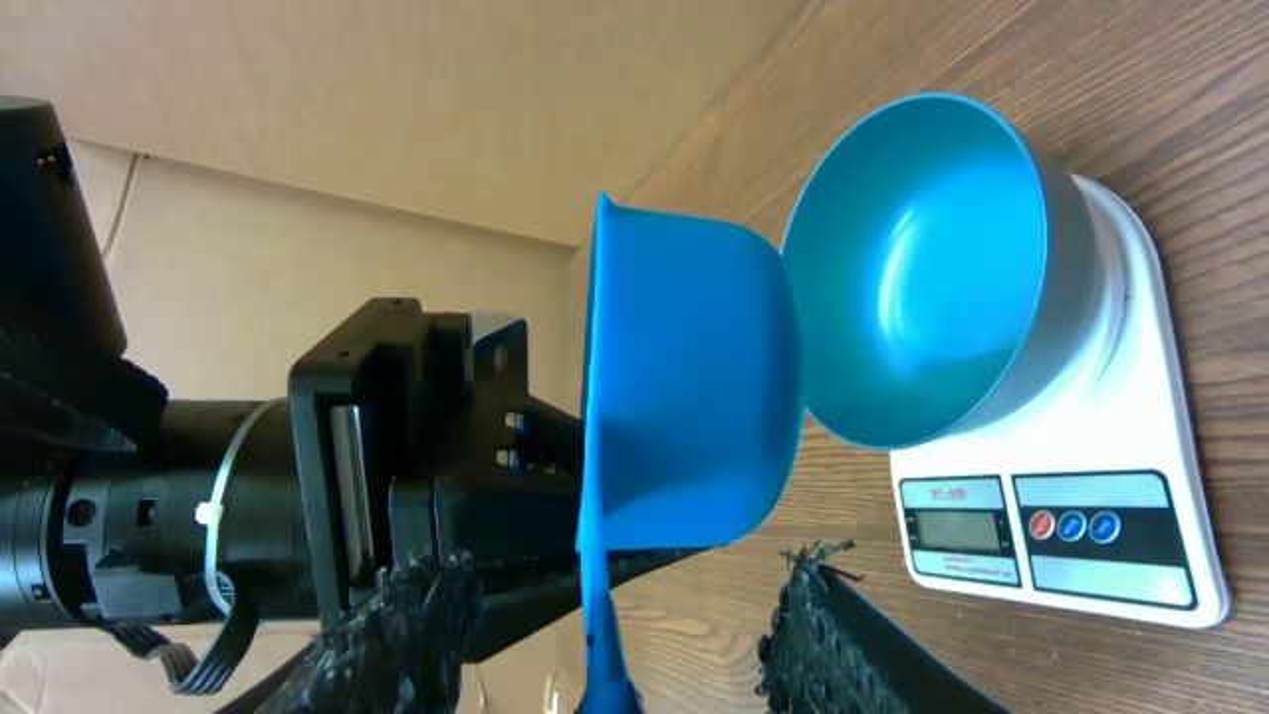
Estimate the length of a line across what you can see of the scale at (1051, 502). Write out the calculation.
Physical size: about 14.8 cm
Edge pixels: (892, 453), (1183, 393)
Size in the image = sqrt((1183 - 892)^2 + (453 - 393)^2) = 297 px
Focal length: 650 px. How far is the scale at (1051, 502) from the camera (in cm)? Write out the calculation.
Distance from the camera = focal length * physical size / size in the image = 650 * 14.8 / 297 = 32.4 cm
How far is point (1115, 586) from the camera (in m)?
0.278
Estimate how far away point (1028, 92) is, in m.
0.357
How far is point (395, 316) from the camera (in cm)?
16.1
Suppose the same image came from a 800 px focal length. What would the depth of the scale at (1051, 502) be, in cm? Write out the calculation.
Distance from the camera = focal length * physical size / size in the image = 800 * 14.8 / 297 = 39.9 cm
